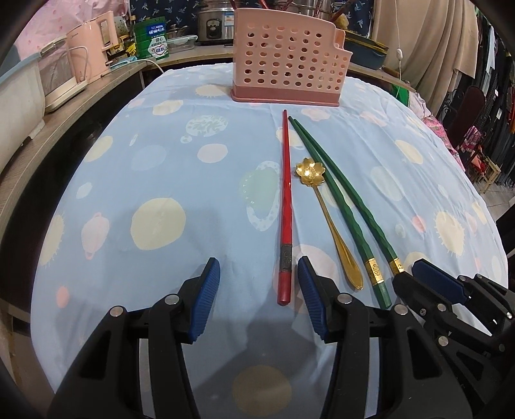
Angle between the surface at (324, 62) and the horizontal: 88°
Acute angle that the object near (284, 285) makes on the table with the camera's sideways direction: 86°
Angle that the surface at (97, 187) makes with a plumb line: 90°
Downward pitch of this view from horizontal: 55°
